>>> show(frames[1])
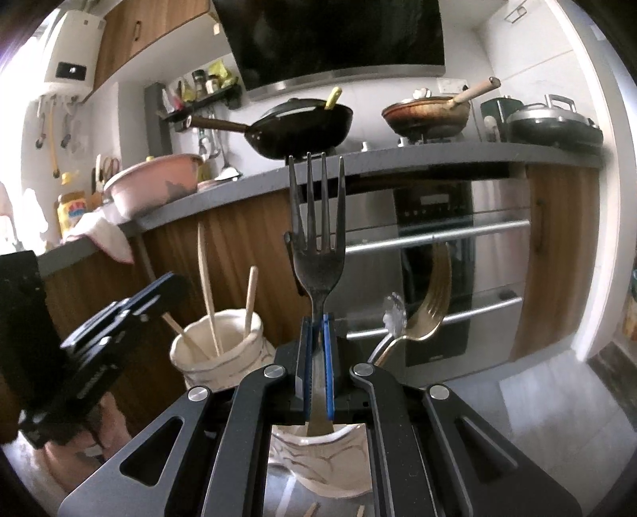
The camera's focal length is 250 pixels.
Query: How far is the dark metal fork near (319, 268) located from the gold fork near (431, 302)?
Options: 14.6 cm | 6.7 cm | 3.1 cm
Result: 6.7 cm
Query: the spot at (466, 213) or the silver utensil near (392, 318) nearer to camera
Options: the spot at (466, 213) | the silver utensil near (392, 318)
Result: the silver utensil near (392, 318)
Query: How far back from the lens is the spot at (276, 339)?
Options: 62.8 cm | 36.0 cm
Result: 62.8 cm
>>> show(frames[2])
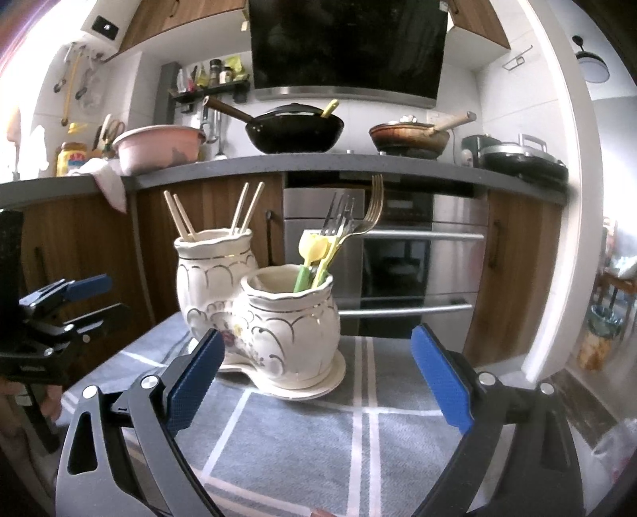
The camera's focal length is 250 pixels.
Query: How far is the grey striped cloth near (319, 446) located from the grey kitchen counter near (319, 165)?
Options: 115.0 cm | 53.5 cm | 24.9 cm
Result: 53.5 cm
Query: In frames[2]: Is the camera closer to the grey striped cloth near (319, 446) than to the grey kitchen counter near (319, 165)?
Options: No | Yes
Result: Yes
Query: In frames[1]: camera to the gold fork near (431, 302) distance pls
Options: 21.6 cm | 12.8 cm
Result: 12.8 cm
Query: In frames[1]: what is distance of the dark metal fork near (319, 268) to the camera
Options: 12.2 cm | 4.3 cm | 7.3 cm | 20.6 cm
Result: 12.2 cm
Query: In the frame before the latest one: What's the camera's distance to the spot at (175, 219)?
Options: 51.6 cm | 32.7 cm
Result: 51.6 cm
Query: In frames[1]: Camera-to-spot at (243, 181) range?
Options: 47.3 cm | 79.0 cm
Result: 47.3 cm
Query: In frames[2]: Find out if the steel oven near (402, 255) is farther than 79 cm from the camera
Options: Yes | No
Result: No
